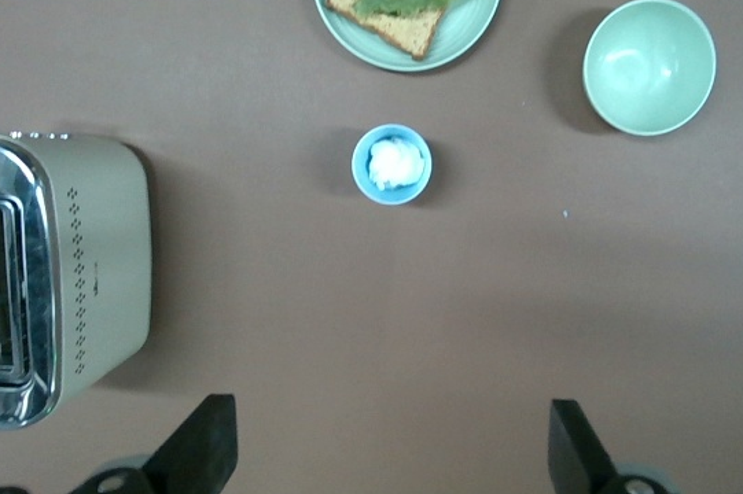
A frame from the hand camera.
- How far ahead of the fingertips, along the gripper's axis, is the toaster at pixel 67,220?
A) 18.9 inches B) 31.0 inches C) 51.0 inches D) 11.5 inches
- D
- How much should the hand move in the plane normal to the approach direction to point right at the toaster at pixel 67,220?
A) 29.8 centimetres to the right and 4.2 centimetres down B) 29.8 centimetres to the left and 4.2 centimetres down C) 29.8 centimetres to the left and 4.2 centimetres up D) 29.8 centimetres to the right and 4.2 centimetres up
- C
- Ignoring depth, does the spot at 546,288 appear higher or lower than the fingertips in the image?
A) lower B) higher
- B
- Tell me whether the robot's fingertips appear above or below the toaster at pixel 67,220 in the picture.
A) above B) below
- B
